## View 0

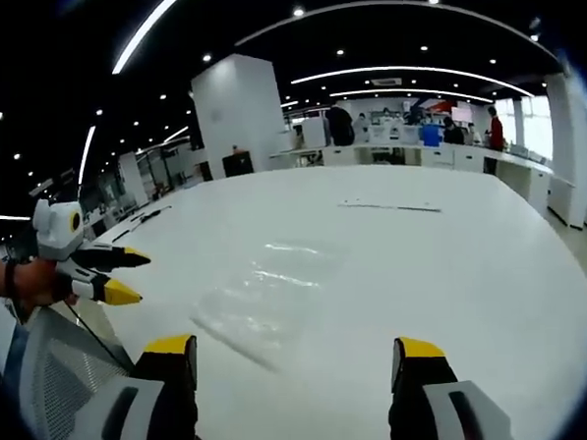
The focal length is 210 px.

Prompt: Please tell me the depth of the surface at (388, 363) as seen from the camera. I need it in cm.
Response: 15.8cm.

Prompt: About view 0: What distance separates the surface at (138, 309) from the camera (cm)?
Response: 28.4cm.

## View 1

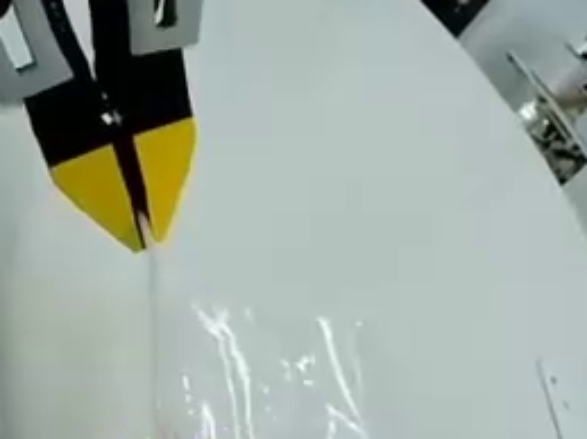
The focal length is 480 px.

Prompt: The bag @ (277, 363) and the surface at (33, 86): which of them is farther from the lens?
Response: The bag @ (277, 363).

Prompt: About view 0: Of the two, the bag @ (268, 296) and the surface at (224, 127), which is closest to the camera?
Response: The bag @ (268, 296).

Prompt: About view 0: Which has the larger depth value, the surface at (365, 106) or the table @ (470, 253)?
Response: The surface at (365, 106).

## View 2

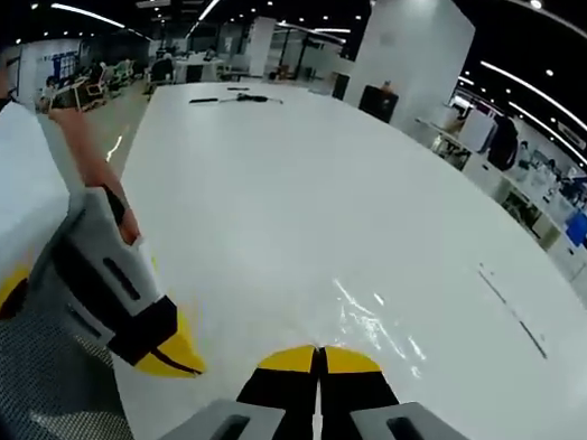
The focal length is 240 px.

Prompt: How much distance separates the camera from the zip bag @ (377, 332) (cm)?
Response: 23.5cm.

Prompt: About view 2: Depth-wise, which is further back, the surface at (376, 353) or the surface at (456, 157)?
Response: The surface at (456, 157).

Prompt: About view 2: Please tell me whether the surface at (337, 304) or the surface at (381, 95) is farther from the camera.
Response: The surface at (381, 95).

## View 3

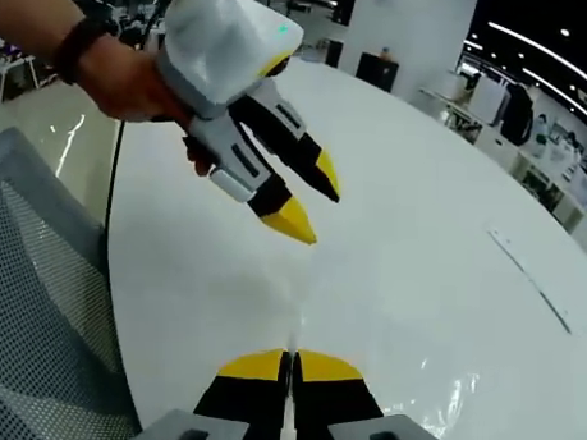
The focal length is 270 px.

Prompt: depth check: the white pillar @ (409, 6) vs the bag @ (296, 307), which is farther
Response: The white pillar.

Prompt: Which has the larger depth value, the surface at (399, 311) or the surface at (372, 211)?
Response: The surface at (372, 211).

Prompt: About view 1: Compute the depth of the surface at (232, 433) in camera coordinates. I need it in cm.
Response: 21.9cm.

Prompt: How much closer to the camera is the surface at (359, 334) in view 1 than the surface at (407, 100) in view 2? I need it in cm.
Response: 165.8cm.

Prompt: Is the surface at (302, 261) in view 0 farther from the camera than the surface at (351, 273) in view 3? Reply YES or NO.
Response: YES.

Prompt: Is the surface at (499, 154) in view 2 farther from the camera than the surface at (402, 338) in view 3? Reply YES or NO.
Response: YES.

